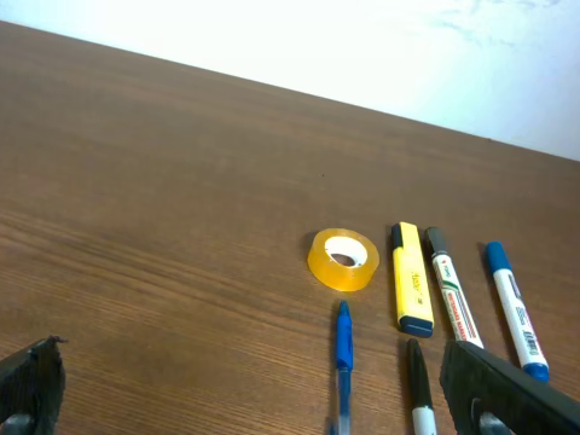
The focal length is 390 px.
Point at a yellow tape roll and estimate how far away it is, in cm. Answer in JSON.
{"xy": [341, 245], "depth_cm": 33.1}
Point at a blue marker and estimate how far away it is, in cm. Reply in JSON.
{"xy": [521, 330], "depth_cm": 29.1}
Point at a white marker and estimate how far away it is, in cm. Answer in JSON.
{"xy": [459, 313], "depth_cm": 29.6}
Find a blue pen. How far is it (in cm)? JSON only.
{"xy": [344, 342], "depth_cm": 26.5}
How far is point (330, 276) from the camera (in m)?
0.310
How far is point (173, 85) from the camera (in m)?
0.542
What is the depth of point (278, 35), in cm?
55.4
